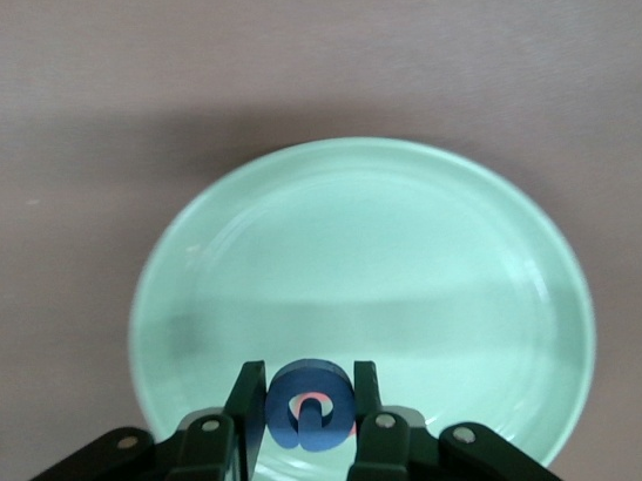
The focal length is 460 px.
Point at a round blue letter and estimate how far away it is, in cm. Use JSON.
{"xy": [283, 412], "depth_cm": 14.5}
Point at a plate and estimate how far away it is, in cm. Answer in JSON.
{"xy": [371, 243], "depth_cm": 20.4}
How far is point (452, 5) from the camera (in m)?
0.182
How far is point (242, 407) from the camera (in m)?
0.127
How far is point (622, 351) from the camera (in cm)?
21.8
